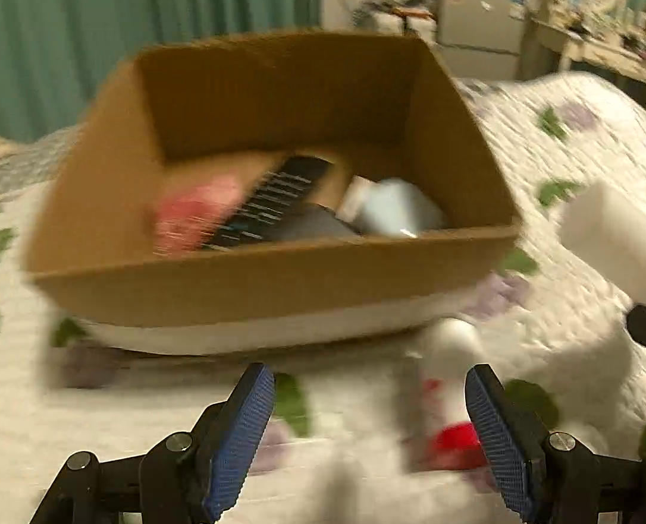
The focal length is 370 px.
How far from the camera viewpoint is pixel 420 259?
0.449 ft

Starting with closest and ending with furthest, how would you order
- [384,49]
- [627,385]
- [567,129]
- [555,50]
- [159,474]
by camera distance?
[159,474], [627,385], [384,49], [567,129], [555,50]

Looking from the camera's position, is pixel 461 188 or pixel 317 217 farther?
pixel 317 217

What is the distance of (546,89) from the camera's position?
1.002 ft

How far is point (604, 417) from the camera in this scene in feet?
0.445

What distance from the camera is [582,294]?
0.183 meters

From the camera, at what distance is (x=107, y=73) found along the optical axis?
1266mm

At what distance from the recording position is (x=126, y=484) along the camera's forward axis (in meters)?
0.065

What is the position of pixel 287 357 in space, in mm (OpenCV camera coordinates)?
(-22, 56, 209)

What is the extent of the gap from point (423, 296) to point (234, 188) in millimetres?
171

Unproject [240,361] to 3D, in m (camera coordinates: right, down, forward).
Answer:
(-0.050, 0.058, 0.208)

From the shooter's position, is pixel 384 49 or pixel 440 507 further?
pixel 384 49

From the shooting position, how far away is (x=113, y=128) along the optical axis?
199 mm

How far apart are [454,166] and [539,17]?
2017 mm

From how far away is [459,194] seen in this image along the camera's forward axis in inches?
7.62

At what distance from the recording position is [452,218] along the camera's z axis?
0.205m

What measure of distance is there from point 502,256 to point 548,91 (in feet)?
0.947

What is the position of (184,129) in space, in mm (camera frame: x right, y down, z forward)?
(-117, -109, 275)

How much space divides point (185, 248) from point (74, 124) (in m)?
1.356

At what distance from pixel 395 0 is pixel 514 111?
1397 millimetres

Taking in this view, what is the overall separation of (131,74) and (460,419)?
0.977ft

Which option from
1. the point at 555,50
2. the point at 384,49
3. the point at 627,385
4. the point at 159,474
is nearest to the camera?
the point at 159,474

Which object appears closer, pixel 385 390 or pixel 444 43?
pixel 385 390
